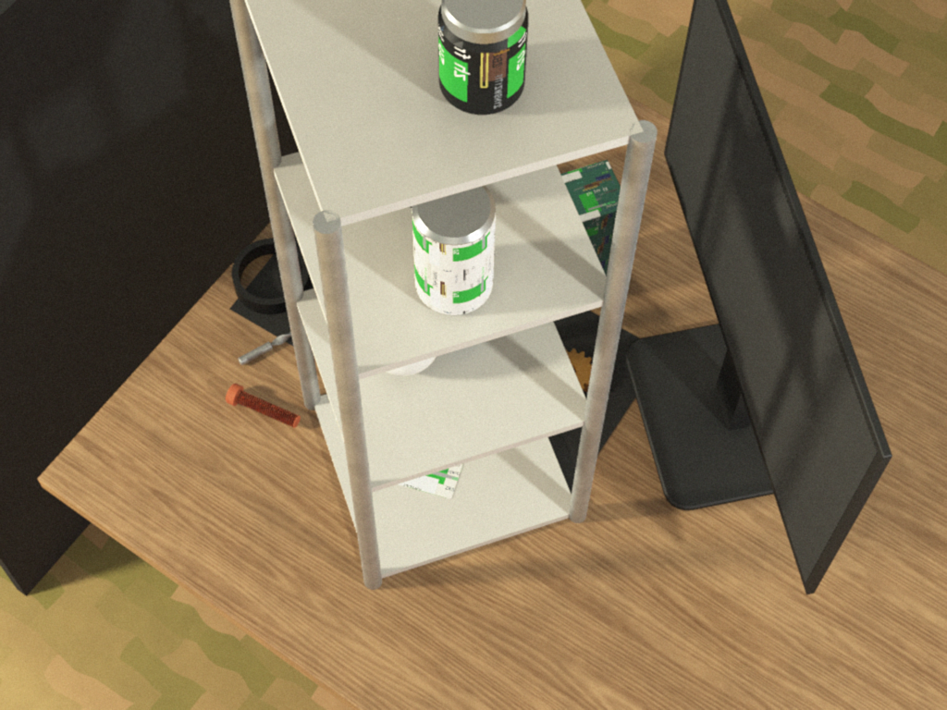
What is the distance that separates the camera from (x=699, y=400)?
6.219ft

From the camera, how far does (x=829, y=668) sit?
1.76 m

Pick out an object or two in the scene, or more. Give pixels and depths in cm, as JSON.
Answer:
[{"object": "bolt", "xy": [261, 406], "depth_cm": 187.7}]

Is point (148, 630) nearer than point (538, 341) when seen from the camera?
No

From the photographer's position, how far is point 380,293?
4.605 ft

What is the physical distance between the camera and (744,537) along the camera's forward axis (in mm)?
1830

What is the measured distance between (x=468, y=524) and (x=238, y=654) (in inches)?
34.64

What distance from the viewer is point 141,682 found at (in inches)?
100.44

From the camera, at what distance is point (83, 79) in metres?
1.97

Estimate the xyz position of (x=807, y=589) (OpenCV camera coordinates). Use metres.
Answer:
(0.333, 0.233, 1.644)

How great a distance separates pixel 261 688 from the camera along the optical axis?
254.9cm

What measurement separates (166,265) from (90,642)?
621 mm

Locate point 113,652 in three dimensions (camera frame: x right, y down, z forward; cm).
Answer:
(-56.1, 46.3, 257.3)

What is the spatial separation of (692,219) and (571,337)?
216mm

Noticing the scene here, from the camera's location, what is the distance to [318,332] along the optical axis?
1.66 meters

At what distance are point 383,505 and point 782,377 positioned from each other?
0.49m

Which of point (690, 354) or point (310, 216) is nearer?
point (310, 216)

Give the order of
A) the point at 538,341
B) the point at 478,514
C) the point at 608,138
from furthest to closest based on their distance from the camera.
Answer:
the point at 478,514 → the point at 538,341 → the point at 608,138
